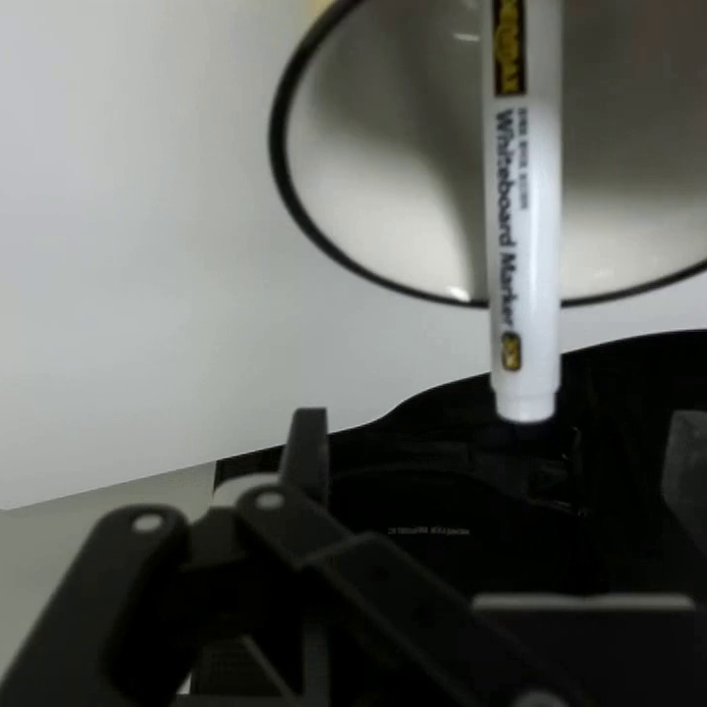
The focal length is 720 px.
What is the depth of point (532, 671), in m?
0.074
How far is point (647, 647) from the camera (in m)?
0.089
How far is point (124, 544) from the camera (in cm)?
10.6
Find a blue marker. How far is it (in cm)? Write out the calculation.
Pixel: (525, 226)
Opposite edges: (485, 212), (562, 212)
Size in pixels = 562 - 485 = 77 px
Actual size ≈ 1.4 cm
Distance = focal length × actual size / size in pixels = 720 × 1.4 / 77 = 13.1 cm
